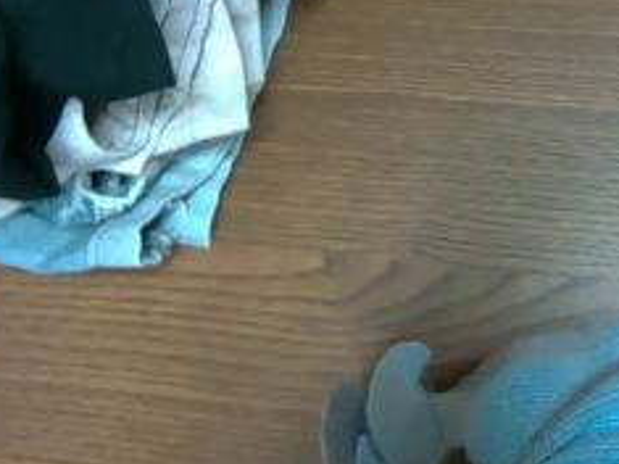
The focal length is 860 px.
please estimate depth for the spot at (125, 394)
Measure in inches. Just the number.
19.0
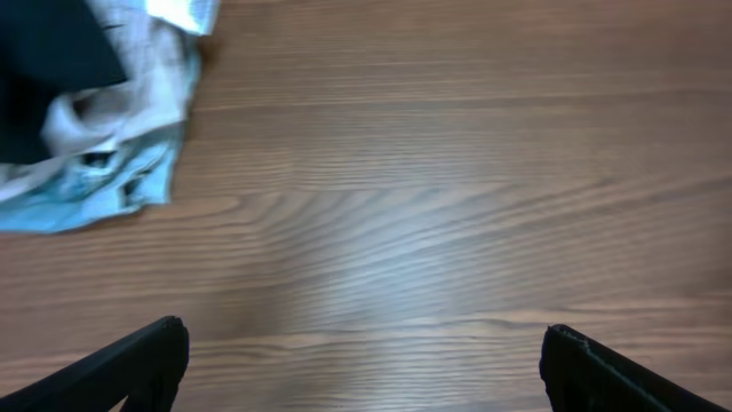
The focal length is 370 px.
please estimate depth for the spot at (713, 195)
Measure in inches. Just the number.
15.2
